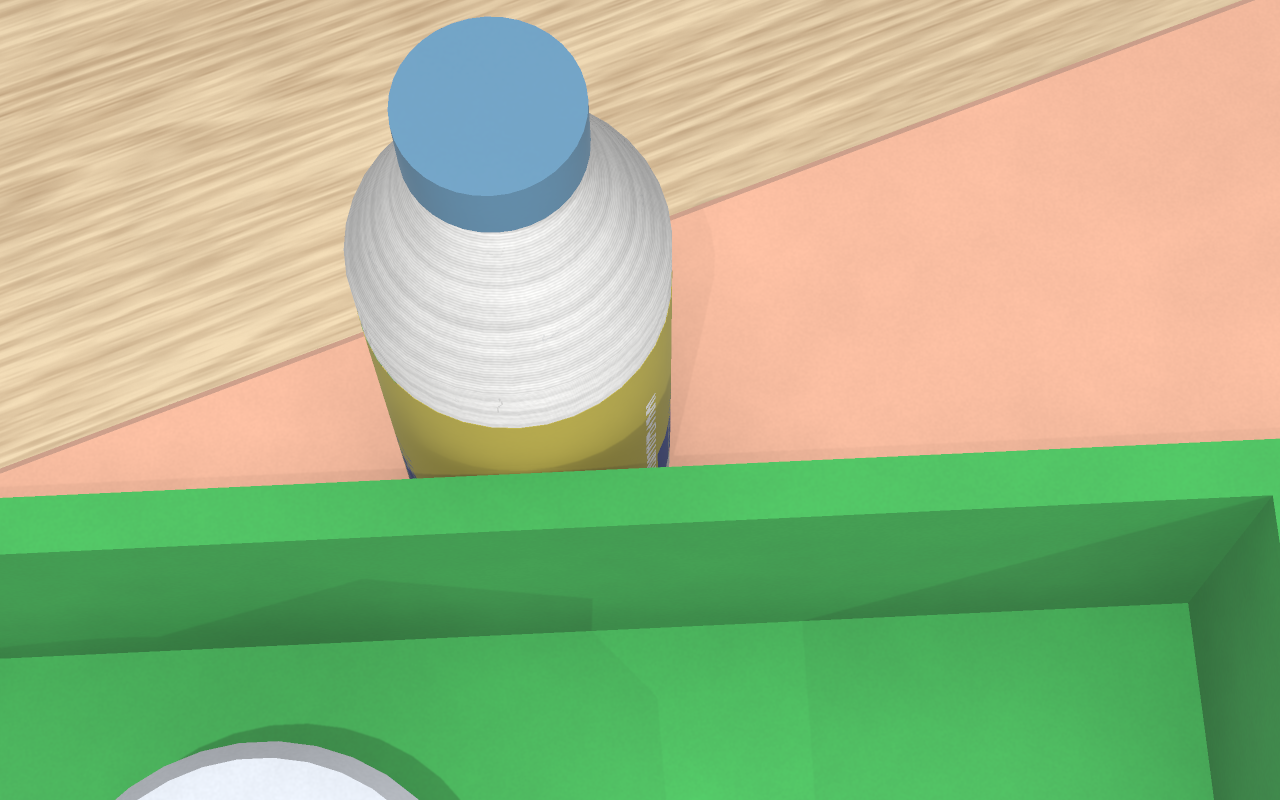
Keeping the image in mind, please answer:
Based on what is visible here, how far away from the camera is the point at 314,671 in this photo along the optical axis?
485 millimetres

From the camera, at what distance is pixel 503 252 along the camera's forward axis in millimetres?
366

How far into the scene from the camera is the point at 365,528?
420 millimetres

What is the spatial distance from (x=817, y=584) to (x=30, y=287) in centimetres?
94.4

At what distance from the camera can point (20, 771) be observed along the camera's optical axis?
47.8 centimetres

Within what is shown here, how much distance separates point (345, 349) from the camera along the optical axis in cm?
51.3

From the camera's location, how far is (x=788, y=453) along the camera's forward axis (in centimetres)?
50.4

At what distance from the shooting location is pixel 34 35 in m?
1.378

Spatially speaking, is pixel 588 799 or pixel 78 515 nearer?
pixel 78 515

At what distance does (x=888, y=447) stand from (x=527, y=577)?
0.096 metres

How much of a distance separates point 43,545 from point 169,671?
73 mm

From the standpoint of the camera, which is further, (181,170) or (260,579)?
(181,170)

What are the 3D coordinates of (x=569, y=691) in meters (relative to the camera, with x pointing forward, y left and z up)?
(0.483, 0.014, -0.060)

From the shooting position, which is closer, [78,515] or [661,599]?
[78,515]

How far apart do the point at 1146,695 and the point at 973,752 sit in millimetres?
38

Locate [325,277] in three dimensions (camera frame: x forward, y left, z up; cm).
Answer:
(132.3, 17.7, 6.9)

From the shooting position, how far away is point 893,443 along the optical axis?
504 mm
